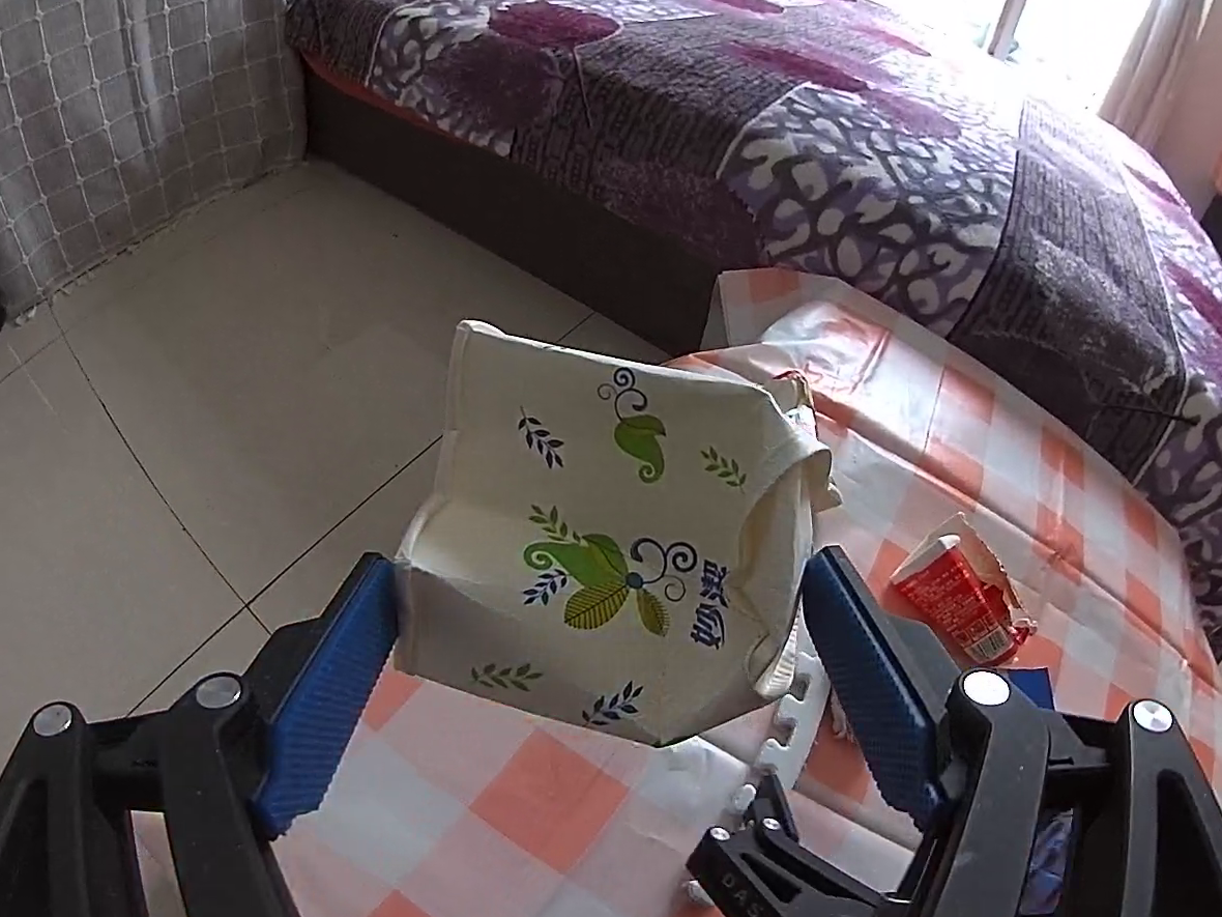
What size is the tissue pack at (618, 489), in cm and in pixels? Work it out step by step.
Physical size ~ 7.1 cm
Edges: (571, 723), (644, 363)
Apparent size = sqrt((644 - 571)**2 + (723 - 363)**2) = 367 px
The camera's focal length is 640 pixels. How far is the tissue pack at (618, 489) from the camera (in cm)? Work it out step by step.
Distance from the camera = focal length * physical size / apparent size = 640 * 7.1 / 367 = 12.4 cm
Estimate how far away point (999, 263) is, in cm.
52.2
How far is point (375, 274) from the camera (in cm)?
89.4
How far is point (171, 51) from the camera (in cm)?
73.2
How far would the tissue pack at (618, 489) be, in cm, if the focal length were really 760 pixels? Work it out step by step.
Distance from the camera = focal length * physical size / apparent size = 760 * 7.1 / 367 = 14.7 cm
